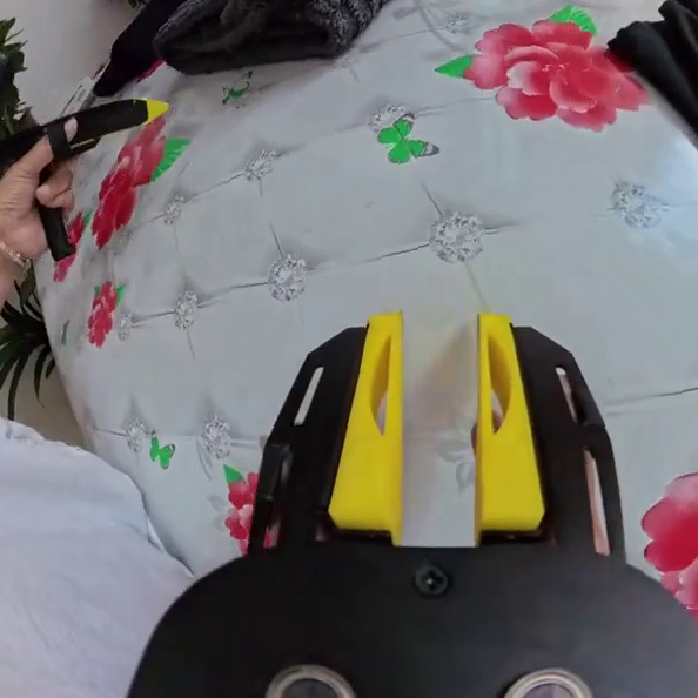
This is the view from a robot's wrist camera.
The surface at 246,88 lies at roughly 33 centimetres from the camera.
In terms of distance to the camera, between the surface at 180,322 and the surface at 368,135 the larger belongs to the surface at 180,322.
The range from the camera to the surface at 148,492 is 32 centimetres.
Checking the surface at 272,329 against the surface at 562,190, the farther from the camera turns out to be the surface at 272,329.
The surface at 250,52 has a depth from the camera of 30 centimetres.
